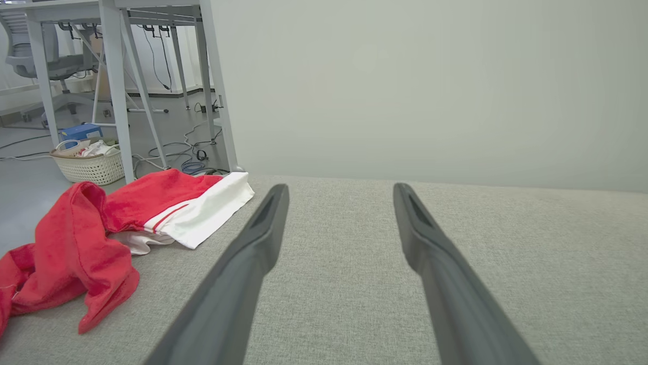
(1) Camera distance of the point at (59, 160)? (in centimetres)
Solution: Estimated at 114.0 centimetres.
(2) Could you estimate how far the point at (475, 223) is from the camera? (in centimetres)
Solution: The camera is 35.5 centimetres from the point at (475, 223).
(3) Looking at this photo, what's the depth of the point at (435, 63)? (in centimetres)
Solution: Close to 56.2 centimetres.
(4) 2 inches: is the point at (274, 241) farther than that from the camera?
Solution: Yes.
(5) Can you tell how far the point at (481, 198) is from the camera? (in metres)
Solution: The depth is 0.425 metres.
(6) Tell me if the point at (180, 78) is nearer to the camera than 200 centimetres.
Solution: No.
